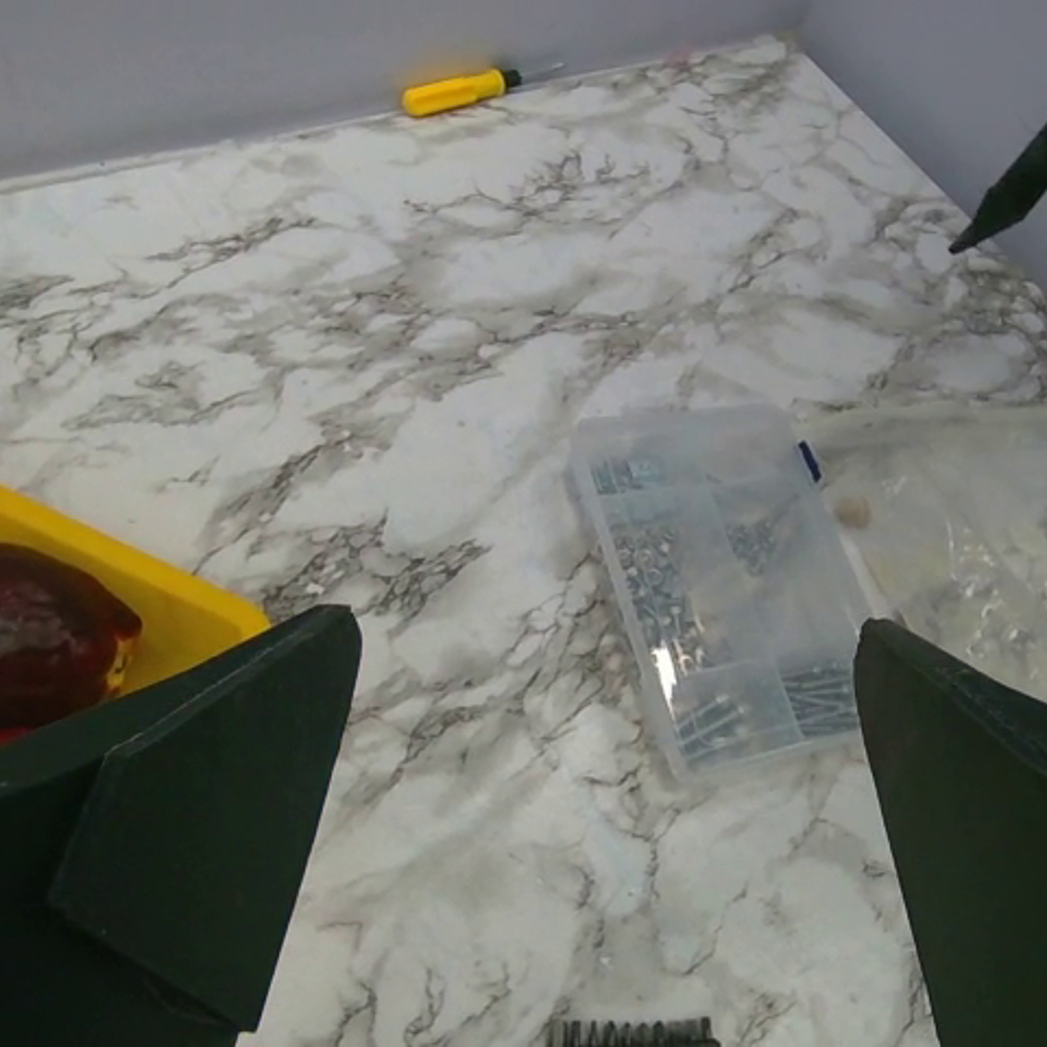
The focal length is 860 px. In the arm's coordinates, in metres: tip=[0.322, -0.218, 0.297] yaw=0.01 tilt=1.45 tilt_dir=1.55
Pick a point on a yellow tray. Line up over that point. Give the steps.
Yellow tray: at (195, 620)
Where the gripper would land: (442, 903)
Gap right in the picture ≈ -0.118 m
Gap up in the picture ≈ 0.095 m
Picture right, in the arm's axes = (cos(yaw), sin(yaw)) = (cos(0.01), sin(0.01)) = (1.000, 0.010)
Picture up, in the arm's axes = (-sin(yaw), cos(yaw)) = (-0.010, 1.000)
Move = gap right × picture right + gap up × picture up = -0.118 × (1.000, 0.010) + 0.095 × (-0.010, 1.000) = (-0.119, 0.094) m
New position = tip + move = (0.322, -0.218) + (-0.119, 0.094) = (0.203, -0.124) m
Length of the move = √((-0.119)² + 0.094²) = 0.152 m
Lined up to begin with (within 0.02 m)? 0.152 ≥ 0.02, so no
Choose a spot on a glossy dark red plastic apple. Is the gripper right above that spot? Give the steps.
Glossy dark red plastic apple: at (33, 638)
Where the gripper would land: (442, 903)
Gap right in the picture ≈ -0.166 m
Gap up in the picture ≈ 0.072 m
Picture right, in the arm's axes = (cos(yaw), sin(yaw)) = (cos(0.01), sin(0.01)) = (1.000, 0.010)
Picture up, in the arm's axes = (-sin(yaw), cos(yaw)) = (-0.010, 1.000)
Move = gap right × picture right + gap up × picture up = -0.166 × (1.000, 0.010) + 0.072 × (-0.010, 1.000) = (-0.167, 0.070) m
New position = tip + move = (0.322, -0.218) + (-0.167, 0.070) = (0.155, -0.148) m
Length of the move = √((-0.167)² + 0.070²) = 0.181 m
Lined up (within 0.02 m)? 0.181 ≥ 0.02, so no
